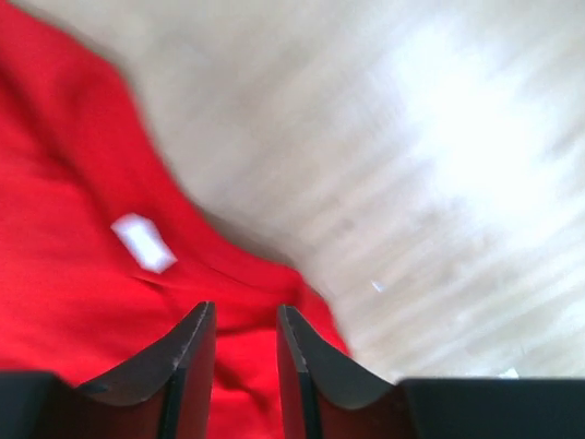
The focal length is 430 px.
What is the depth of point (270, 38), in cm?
18.0
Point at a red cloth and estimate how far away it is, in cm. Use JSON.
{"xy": [27, 153], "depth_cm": 21.2}
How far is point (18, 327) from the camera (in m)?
0.258
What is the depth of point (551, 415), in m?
0.033
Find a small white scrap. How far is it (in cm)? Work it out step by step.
Pixel: (134, 229)
Edges: (125, 215), (165, 269)
Size in the image = sqrt((165 - 125)^2 + (269 - 215)^2) = 67 px
Actual size: about 3.4 cm
Depth = focal length * actual size / size in the image = 430 * 3.4 / 67 = 21.8 cm
